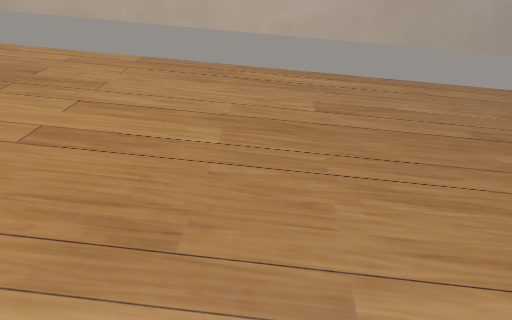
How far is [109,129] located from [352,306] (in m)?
1.042

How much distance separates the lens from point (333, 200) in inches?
35.72

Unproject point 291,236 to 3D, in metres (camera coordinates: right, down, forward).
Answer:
(0.092, 0.199, 0.776)

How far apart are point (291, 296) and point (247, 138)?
67.6 centimetres

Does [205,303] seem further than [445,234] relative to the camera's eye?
No

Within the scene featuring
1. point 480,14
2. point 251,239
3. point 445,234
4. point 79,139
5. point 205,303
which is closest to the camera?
point 205,303

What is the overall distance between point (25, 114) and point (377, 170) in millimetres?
1408

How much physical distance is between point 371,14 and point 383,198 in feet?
8.023

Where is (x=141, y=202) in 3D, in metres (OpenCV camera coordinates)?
(-0.323, 0.120, 0.844)

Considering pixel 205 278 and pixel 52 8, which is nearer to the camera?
pixel 205 278

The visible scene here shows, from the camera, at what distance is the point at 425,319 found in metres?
0.614

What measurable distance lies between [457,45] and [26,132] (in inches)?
134.78

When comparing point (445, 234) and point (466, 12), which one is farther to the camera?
point (466, 12)

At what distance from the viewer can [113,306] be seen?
0.593 meters

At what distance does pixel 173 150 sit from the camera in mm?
1079

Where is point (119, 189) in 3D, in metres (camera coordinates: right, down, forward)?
(-0.404, 0.087, 0.883)

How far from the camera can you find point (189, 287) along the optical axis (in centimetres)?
63.8

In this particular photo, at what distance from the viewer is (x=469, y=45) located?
9.328ft

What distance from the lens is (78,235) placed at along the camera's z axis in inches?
28.84

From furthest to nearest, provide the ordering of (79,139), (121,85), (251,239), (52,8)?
(52,8)
(121,85)
(79,139)
(251,239)

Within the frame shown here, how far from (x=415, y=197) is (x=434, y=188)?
103 millimetres

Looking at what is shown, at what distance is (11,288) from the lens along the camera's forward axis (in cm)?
60.9

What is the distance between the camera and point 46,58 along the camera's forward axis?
6.066ft
